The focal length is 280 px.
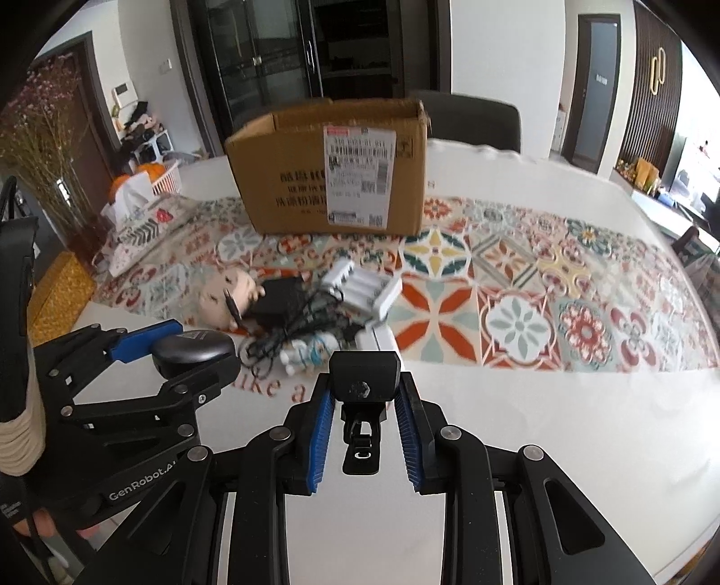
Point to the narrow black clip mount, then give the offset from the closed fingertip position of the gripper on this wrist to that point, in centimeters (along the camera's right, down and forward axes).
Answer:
(363,380), offset (-0.1, -0.9, -2.3)

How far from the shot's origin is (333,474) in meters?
0.187

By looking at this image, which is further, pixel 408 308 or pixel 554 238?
pixel 554 238

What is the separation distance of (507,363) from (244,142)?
0.366m

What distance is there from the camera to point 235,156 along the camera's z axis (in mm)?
273

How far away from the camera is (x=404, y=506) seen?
0.167 m

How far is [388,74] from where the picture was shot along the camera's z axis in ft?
7.486

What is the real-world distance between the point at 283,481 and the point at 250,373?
204 millimetres

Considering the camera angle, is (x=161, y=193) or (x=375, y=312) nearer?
(x=375, y=312)

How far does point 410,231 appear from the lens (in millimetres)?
345

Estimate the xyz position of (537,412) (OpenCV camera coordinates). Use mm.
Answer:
(152, 90, 197)

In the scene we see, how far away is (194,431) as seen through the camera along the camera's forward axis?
8.5 cm

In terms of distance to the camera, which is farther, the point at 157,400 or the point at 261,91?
the point at 261,91

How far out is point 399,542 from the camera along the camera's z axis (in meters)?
0.149

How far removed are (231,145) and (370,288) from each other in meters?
0.241

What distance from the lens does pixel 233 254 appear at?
360 mm

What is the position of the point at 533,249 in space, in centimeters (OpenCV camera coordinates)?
(23.0, -8.1, 32.0)

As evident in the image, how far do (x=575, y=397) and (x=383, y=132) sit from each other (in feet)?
1.056
